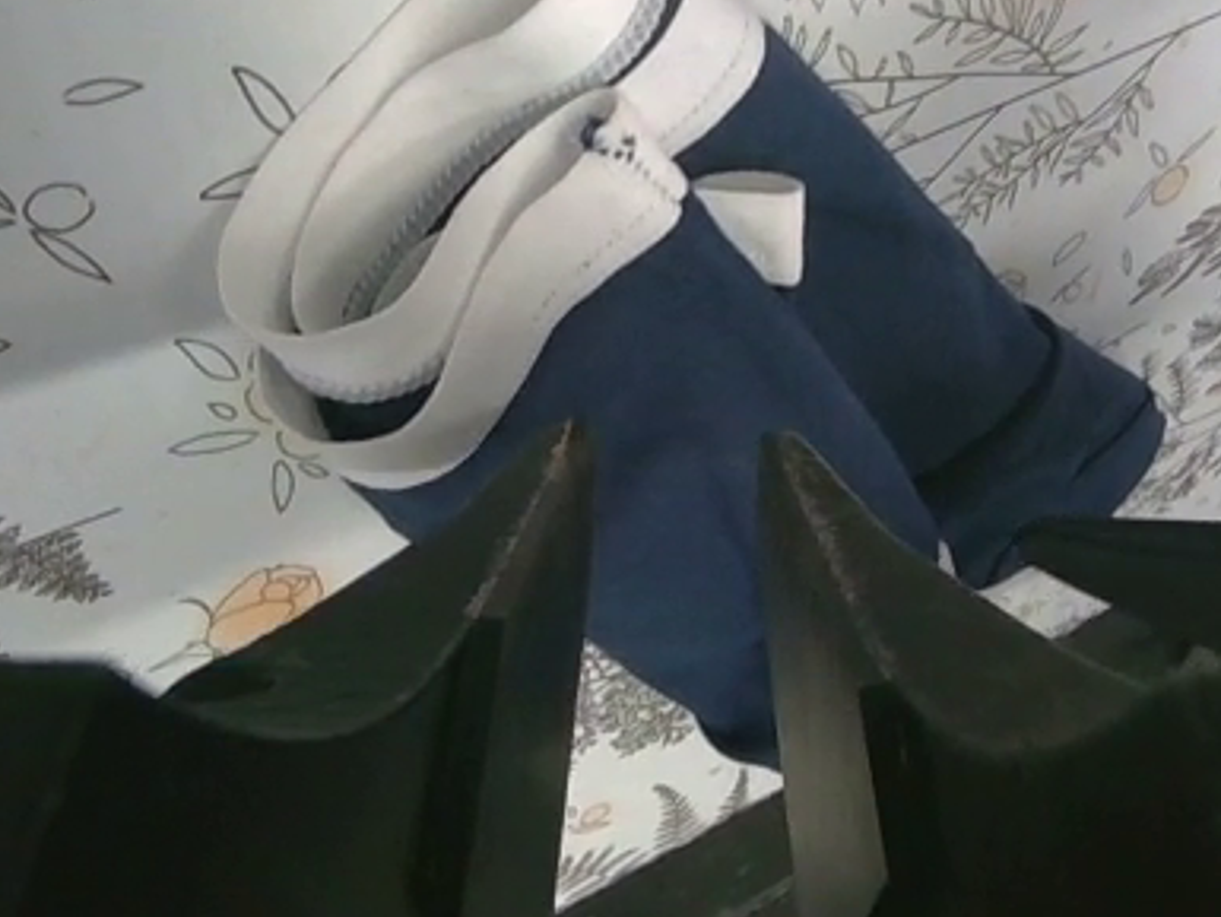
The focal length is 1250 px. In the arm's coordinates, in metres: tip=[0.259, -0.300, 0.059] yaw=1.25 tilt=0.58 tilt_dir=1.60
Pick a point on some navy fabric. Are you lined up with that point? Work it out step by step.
Navy fabric: pixel (683, 363)
Where the gripper would land: (599, 367)
Error right in the image ≈ 0.011 m
Error up in the image ≈ -0.003 m
Image right, in the arm's axes = (cos(yaw), sin(yaw)) = (cos(1.25), sin(1.25)) = (0.315, 0.949)
Image up, in the arm's axes = (-sin(yaw), cos(yaw)) = (-0.949, 0.315)
Move = error right × image right + error up × image up = 0.011 × (0.315, 0.949) + (-0.003) × (-0.949, 0.315) = (0.006, 0.009) m
New position = tip + move = (0.259, -0.300) + (0.006, 0.009) = (0.265, -0.291) m
Distance to move = √(0.006² + 0.009²) = 0.011 m
Lined up (within 0.02 m)? 0.011 < 0.02, so yes
